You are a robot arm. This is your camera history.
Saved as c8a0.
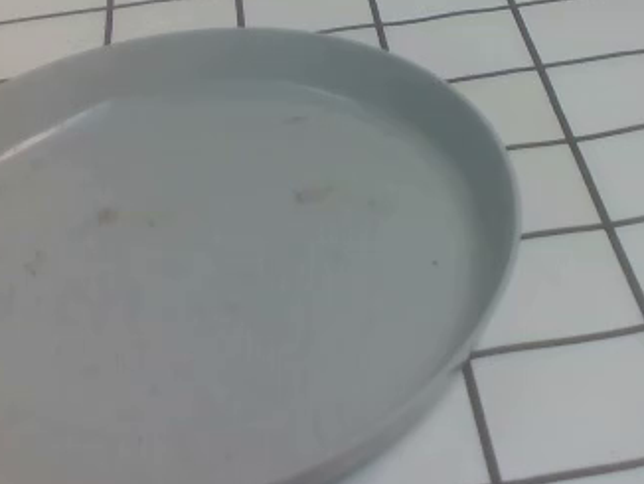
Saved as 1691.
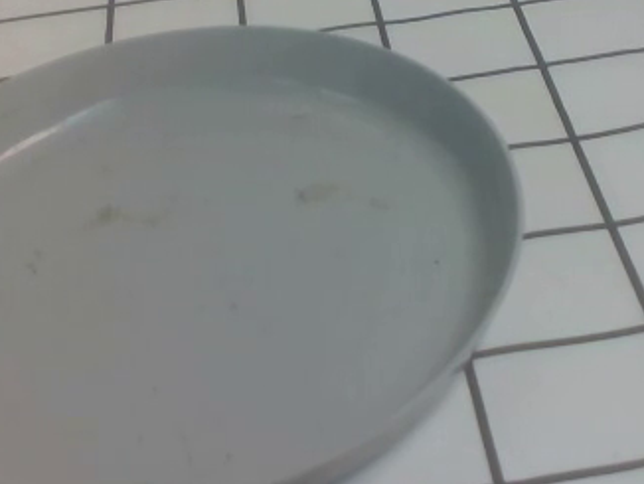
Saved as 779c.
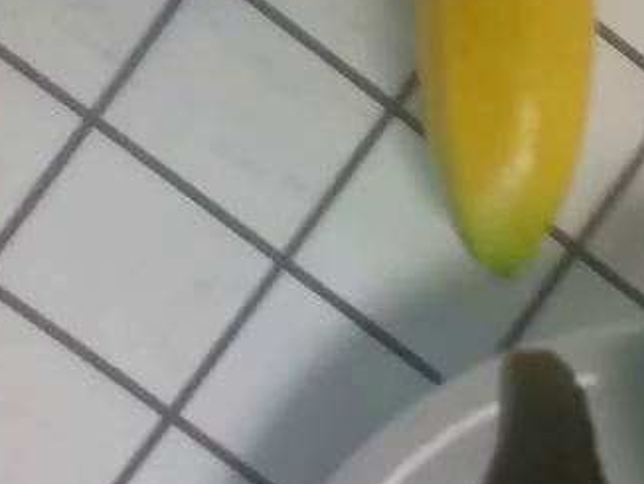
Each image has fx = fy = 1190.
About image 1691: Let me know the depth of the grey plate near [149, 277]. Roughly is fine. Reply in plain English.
The camera's distance to the grey plate near [149, 277] comes out to 341 millimeters.
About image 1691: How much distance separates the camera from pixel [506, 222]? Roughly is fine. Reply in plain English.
The z-distance from the camera to pixel [506, 222] is 326 millimeters.
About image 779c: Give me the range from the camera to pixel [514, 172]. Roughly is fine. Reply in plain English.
Along the camera's viewing axis, pixel [514, 172] is 225 millimeters out.
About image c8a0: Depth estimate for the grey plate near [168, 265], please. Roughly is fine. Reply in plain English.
The grey plate near [168, 265] has a depth from the camera of 345 millimeters.
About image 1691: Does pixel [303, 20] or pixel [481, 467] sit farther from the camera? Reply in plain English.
Out of pixel [303, 20] and pixel [481, 467], the one further from the camera is pixel [303, 20].
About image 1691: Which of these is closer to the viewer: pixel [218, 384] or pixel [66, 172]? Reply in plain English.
Looking at pixel [218, 384] and pixel [66, 172], the camera sits closer to pixel [218, 384].
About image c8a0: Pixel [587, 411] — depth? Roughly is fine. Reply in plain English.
The camera is separated from pixel [587, 411] by 292 millimeters.
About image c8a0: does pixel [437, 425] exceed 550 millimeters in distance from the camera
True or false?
false
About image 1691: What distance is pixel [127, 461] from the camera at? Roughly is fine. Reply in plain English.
The z-distance from the camera to pixel [127, 461] is 294 millimeters.
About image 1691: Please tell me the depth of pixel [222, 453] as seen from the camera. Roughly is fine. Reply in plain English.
In camera coordinates, pixel [222, 453] has a depth of 292 millimeters.
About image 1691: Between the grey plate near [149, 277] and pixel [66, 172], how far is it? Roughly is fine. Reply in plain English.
Straight-line distance, pixel [66, 172] to the grey plate near [149, 277]: 61 millimeters.
